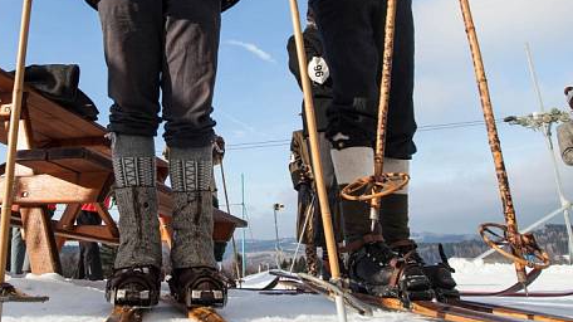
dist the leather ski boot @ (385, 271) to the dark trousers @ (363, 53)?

0.68 m

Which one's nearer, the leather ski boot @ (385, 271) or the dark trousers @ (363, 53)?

the leather ski boot

